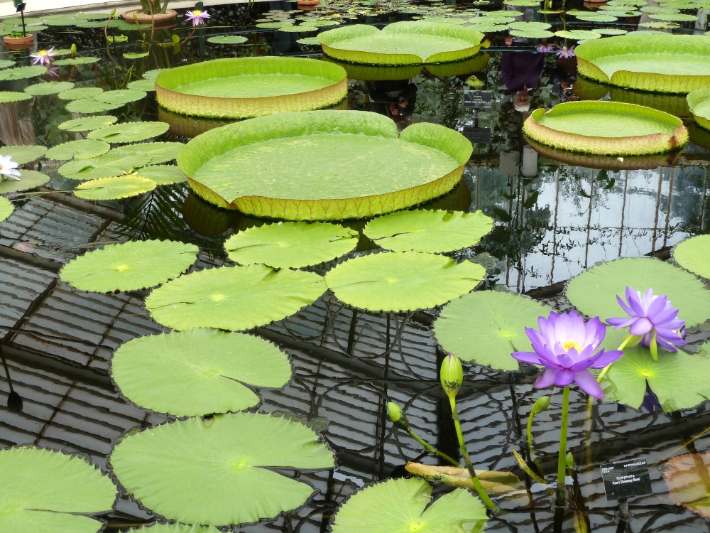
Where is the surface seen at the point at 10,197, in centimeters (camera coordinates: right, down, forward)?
(-136, -27, 276)

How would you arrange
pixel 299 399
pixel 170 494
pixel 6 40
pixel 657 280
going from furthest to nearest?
pixel 6 40, pixel 657 280, pixel 299 399, pixel 170 494

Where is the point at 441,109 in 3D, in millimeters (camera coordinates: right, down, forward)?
(454, -824, 3688)

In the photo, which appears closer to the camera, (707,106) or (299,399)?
(299,399)

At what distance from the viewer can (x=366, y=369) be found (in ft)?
5.60

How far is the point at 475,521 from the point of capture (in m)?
1.21

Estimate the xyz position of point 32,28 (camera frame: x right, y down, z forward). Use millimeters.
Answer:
(-2780, -2046, 6035)

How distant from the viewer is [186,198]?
273 centimetres

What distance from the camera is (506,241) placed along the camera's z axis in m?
2.31

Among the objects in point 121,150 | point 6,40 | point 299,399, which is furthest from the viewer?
point 6,40

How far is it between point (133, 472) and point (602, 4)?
263 inches

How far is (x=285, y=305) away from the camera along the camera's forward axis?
6.16 feet

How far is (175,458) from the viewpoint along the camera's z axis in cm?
135

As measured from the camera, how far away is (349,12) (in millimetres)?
6559

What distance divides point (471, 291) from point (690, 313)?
0.56 m

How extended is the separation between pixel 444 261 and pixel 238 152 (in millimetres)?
1264

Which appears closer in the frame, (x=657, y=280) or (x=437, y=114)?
(x=657, y=280)

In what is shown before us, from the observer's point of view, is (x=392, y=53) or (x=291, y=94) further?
(x=392, y=53)

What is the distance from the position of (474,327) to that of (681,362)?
0.47 m

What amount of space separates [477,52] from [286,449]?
402 centimetres

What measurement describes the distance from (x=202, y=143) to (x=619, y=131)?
1.80 m

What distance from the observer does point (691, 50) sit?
14.3 feet

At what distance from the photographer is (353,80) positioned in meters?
4.36
